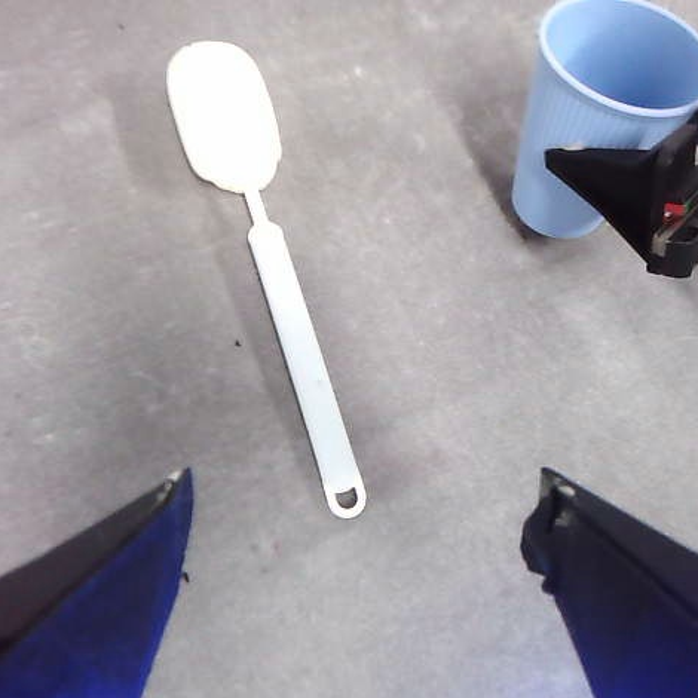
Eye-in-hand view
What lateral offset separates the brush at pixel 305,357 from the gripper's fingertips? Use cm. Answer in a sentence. For the fingers to line up with the brush at pixel 305,357, the hand should shift 3.3cm left.
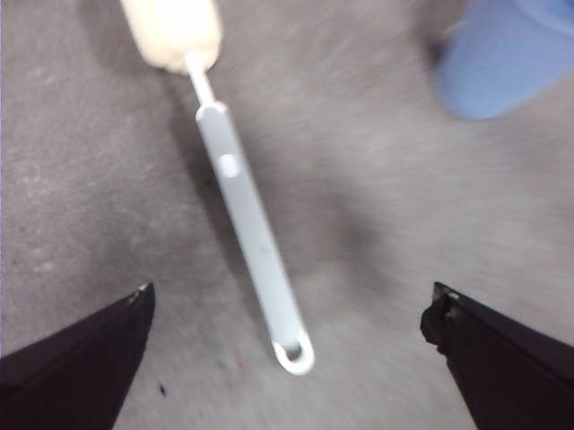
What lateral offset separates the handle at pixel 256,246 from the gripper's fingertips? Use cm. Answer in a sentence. For the fingers to line up with the handle at pixel 256,246, the hand should shift 2.3cm left.
